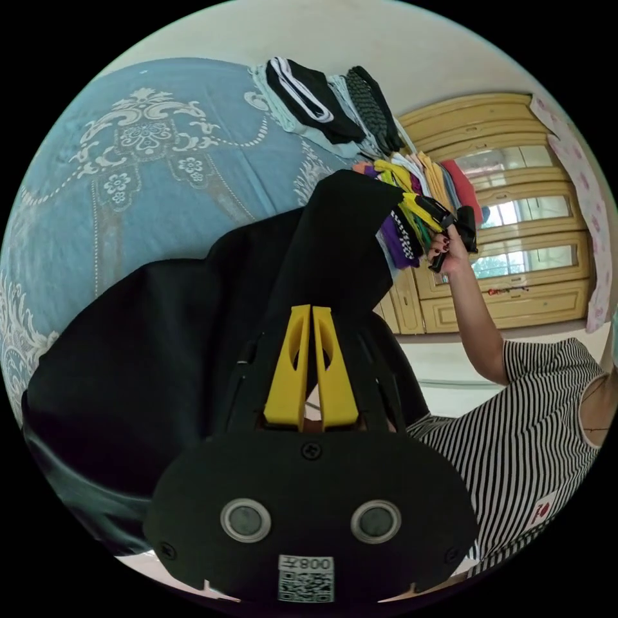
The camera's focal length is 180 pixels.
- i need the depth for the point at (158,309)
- 19.4 cm.
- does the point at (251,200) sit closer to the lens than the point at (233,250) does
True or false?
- False.
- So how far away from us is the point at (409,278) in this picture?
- 192.8 cm.
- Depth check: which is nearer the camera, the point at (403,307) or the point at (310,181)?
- The point at (310,181).
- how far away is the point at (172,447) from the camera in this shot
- 18.0 cm.
